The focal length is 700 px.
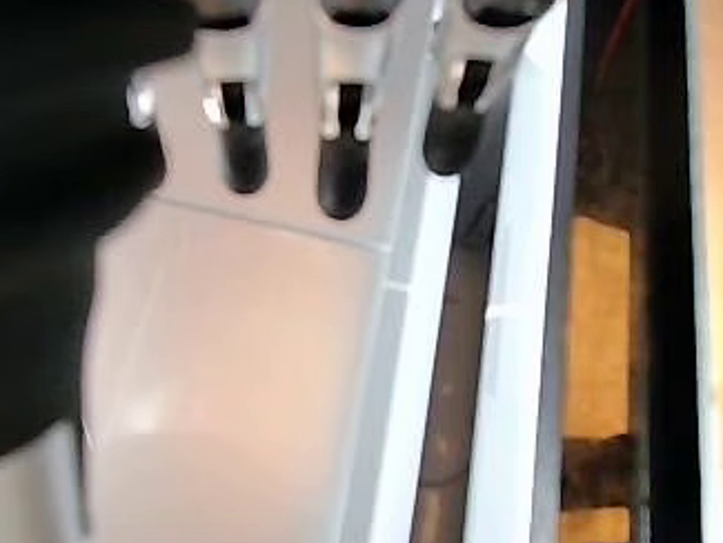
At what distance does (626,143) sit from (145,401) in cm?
40.4

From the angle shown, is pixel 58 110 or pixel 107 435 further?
pixel 107 435

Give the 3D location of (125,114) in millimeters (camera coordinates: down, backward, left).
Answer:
(-15, -64, 22)

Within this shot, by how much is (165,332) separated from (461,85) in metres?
0.46

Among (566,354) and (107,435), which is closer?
(566,354)

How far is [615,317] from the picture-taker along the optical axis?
0.22m

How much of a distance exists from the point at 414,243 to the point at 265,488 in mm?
268

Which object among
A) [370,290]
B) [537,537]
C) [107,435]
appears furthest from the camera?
[370,290]

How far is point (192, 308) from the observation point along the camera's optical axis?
1.896ft

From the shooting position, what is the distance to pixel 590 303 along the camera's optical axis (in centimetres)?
21.8

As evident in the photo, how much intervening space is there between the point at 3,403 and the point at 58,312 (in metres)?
0.01

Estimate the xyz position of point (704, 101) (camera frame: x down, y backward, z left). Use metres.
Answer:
(-0.049, -0.237, -0.100)

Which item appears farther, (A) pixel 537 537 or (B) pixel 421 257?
(B) pixel 421 257

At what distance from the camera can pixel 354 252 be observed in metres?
0.64

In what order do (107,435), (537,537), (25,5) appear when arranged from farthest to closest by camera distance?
(107,435) > (537,537) > (25,5)

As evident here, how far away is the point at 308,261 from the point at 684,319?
0.43 meters

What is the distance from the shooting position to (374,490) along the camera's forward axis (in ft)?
1.84

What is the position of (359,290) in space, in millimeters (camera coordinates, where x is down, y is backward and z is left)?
(17, -624, 2)

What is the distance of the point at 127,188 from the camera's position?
0.07 m

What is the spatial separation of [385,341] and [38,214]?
56.0cm

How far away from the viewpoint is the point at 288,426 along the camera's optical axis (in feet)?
1.80

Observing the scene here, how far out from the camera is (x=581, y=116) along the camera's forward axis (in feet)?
0.83

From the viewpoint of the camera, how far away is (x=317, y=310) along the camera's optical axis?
1.982 ft
